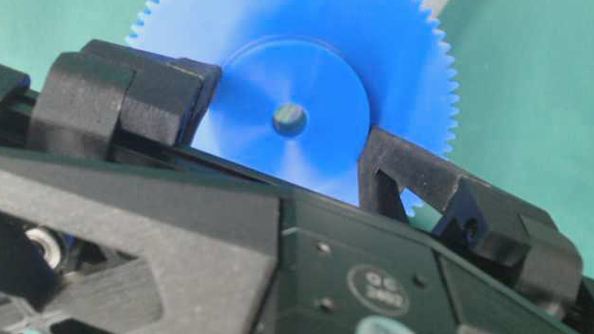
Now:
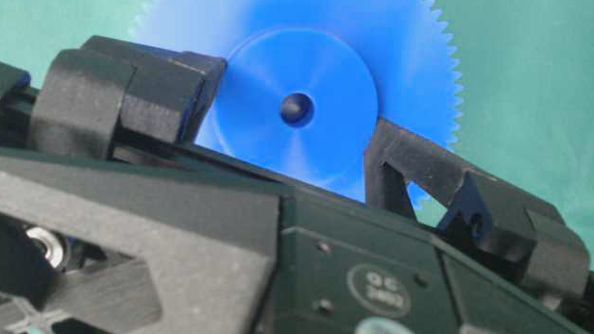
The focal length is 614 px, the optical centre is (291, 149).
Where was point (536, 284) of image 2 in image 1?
moved
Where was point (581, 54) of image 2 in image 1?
out of view
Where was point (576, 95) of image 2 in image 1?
out of view
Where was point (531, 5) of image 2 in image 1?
out of view
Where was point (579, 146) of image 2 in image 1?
out of view
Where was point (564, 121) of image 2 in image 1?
out of view
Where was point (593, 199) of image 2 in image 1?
out of view
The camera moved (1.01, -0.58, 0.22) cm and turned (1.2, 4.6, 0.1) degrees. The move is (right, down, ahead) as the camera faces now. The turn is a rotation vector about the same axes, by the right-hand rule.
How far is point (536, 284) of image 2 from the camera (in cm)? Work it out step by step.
Match in image 1: it moved, so can't triangulate
Depth ~ 12.6 cm
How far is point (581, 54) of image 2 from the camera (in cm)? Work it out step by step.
Match in image 1: out of view, so can't triangulate
Depth ~ 29.9 cm
